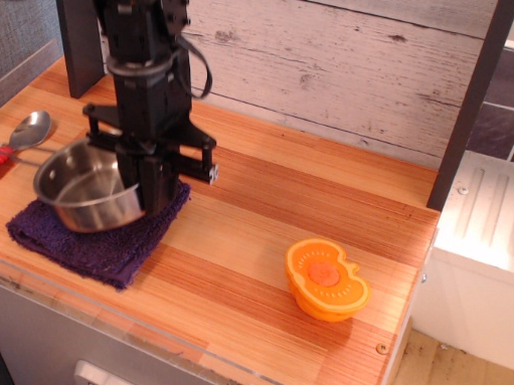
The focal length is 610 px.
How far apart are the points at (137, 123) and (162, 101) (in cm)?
2.2
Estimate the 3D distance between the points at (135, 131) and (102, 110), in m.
0.039
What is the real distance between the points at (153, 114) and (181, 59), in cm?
4.0
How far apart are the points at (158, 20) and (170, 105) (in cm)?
5.6
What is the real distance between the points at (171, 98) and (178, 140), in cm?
3.0
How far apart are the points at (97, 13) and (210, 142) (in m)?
0.100
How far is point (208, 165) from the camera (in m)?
0.386
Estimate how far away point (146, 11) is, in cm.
33.9
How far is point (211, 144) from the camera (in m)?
0.373
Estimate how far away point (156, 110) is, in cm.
37.7
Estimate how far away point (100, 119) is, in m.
0.408
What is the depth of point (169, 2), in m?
0.344
